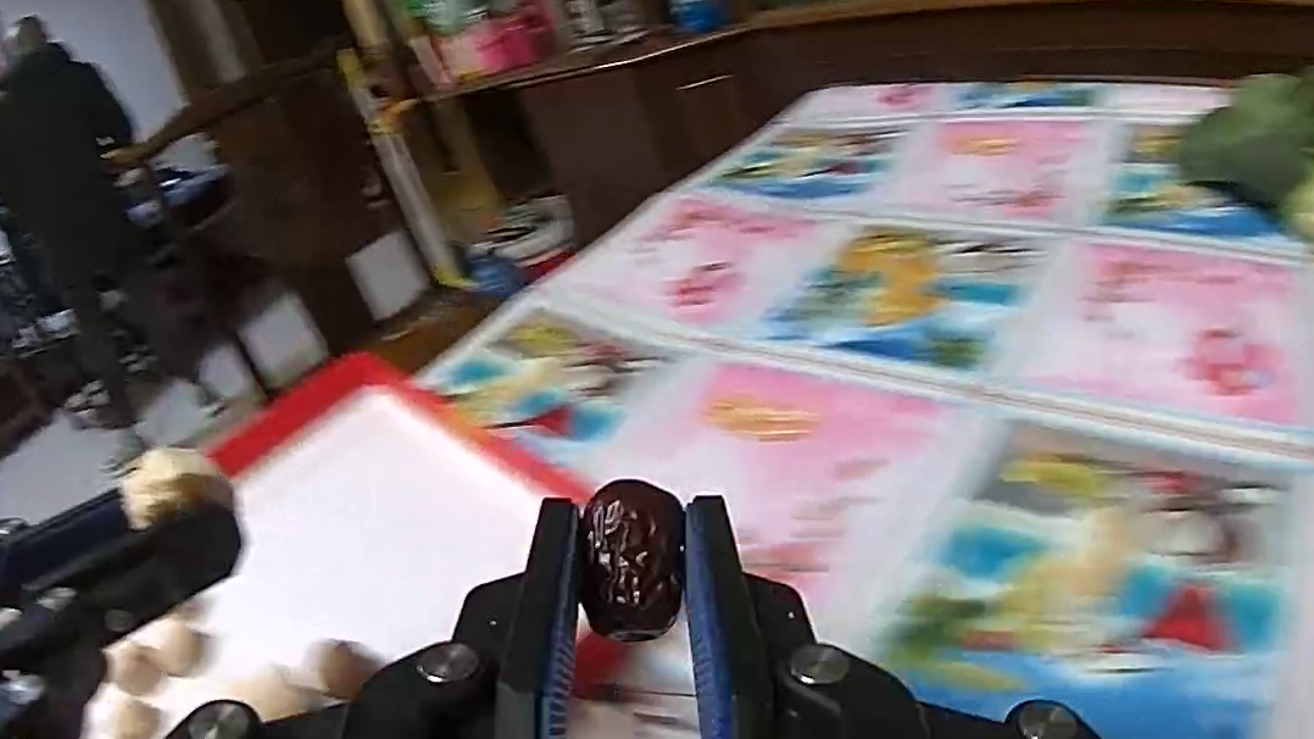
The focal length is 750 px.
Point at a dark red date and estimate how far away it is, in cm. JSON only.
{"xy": [632, 561], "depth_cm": 11.2}
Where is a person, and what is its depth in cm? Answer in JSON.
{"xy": [56, 214], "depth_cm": 203.8}
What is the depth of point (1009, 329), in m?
0.304
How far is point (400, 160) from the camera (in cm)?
208.0
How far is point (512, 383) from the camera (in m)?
0.398
